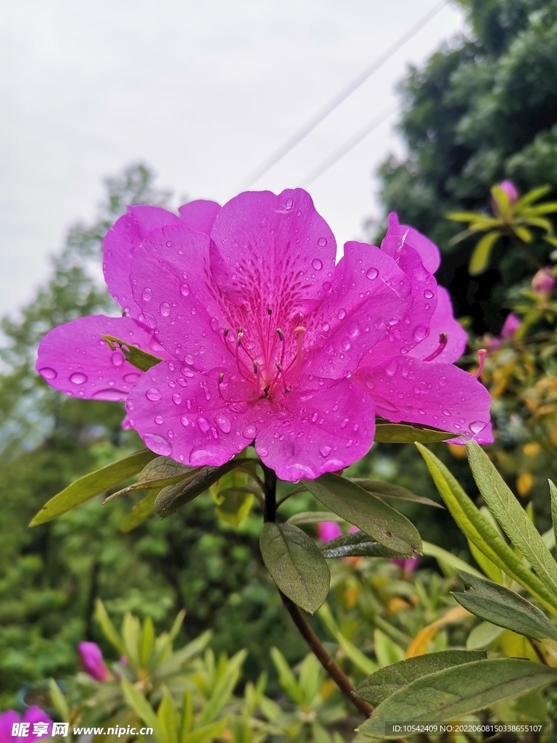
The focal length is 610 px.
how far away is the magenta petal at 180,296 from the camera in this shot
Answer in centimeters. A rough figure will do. Maybe 14 cm.
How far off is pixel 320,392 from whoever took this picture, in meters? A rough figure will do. Pixel 320,392 sits about 0.14 m away.
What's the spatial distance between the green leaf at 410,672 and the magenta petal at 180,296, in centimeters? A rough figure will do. Best guess: 10 cm.
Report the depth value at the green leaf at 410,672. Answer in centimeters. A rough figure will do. Somewhere near 13 cm.
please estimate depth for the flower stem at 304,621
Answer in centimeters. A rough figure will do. Roughly 15 cm.
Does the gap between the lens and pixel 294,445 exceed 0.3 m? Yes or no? no
